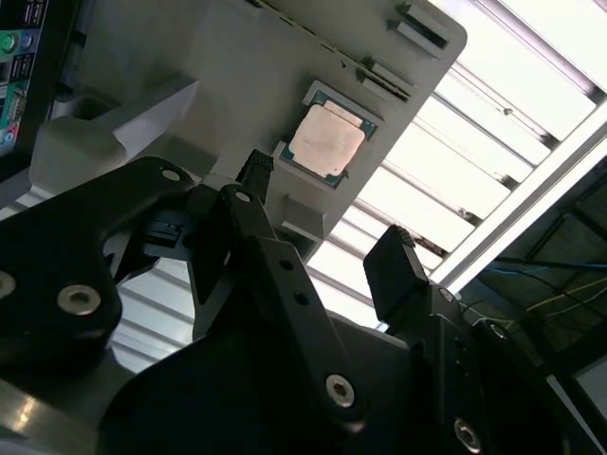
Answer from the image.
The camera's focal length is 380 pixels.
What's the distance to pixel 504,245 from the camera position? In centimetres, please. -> Roughly 32.3 cm
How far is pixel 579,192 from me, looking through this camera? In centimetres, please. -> Roughly 114.0 cm
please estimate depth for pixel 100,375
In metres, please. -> Roughly 0.060 m
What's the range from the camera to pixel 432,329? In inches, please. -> Roughly 3.9 in
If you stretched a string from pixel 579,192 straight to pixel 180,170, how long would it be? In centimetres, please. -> Roughly 135.9 cm
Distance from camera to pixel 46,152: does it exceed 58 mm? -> Yes
